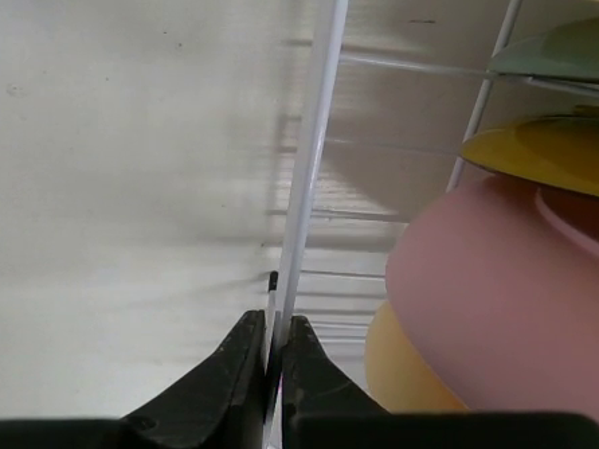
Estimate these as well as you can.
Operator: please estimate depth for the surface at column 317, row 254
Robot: approximately 25.1 cm
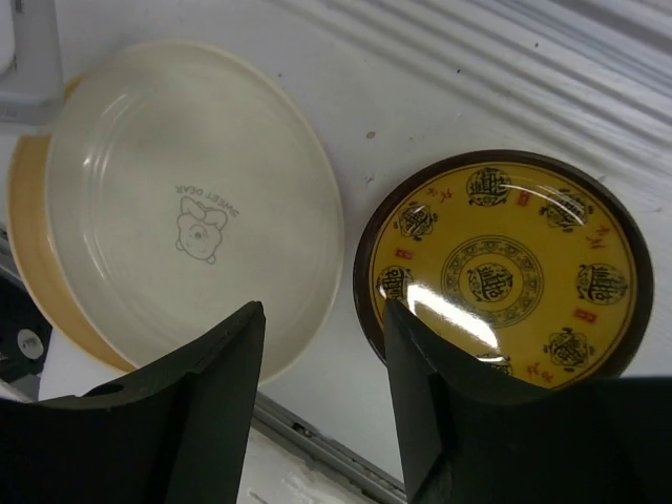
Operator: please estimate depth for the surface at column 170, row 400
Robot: approximately 6.7 cm
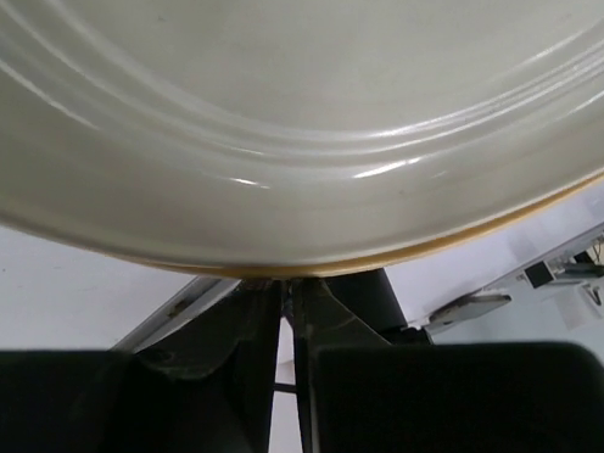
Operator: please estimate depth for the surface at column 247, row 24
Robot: approximately 10.5 cm
